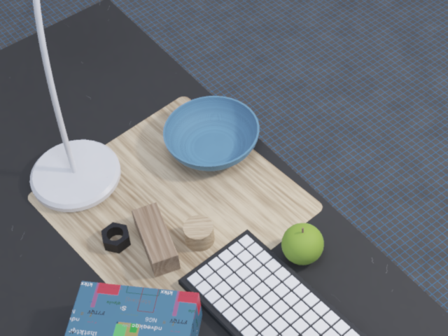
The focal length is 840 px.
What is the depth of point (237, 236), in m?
1.211
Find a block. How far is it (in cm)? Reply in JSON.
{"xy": [156, 239], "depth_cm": 119.0}
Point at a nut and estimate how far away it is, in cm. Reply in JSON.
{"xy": [113, 232], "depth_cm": 123.7}
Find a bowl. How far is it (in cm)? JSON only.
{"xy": [211, 133], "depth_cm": 136.1}
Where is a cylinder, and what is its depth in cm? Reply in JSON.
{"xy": [199, 233], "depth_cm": 119.9}
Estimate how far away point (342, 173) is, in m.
2.150
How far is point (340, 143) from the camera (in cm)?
221.8
